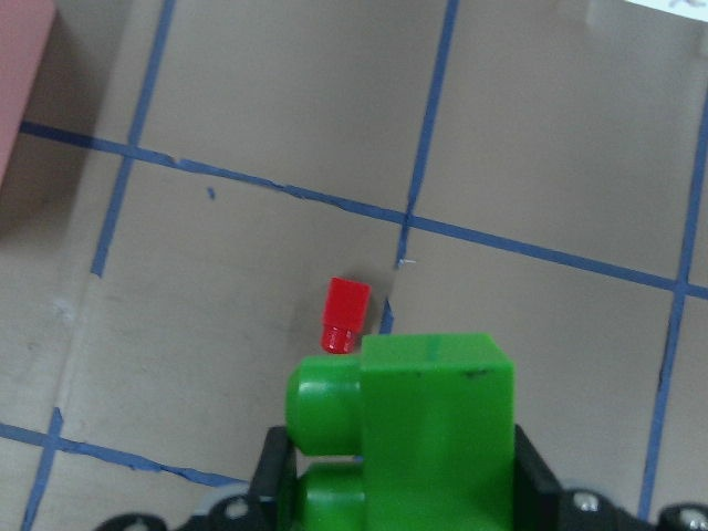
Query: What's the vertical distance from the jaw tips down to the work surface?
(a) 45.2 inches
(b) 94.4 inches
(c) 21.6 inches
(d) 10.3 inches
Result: (d) 10.3 inches
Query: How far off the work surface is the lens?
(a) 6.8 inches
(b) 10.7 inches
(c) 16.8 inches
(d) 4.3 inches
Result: (c) 16.8 inches
